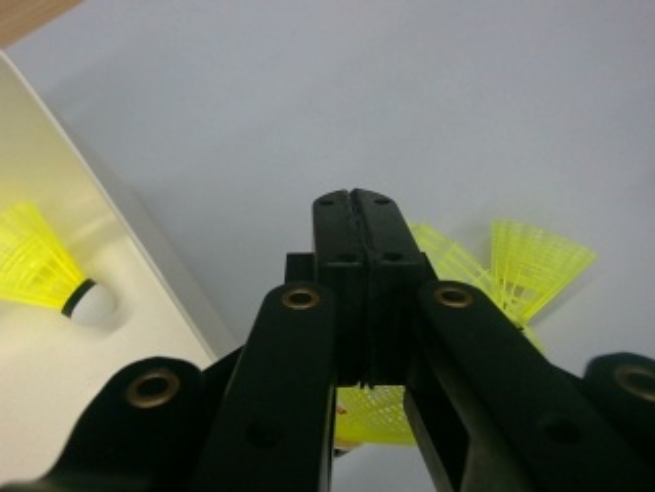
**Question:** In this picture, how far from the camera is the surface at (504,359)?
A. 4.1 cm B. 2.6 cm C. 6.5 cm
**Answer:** C

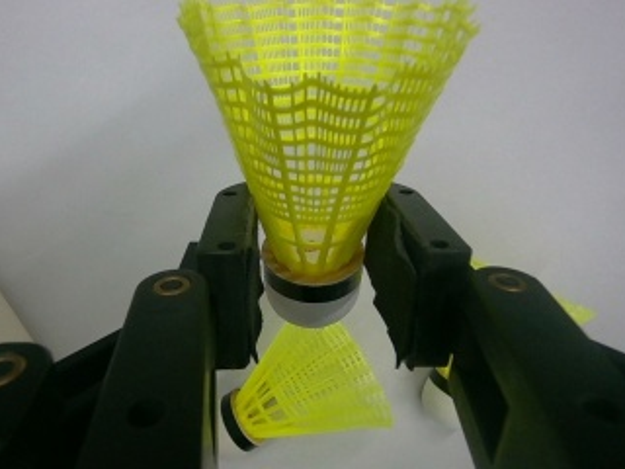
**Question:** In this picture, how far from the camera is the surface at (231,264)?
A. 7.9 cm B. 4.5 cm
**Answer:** A

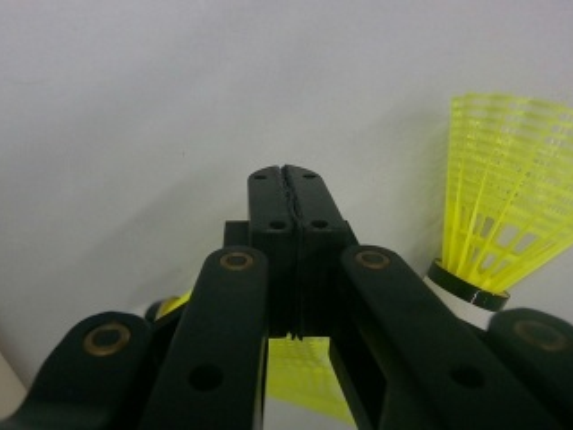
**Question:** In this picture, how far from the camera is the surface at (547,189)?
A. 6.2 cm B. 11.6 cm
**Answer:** B

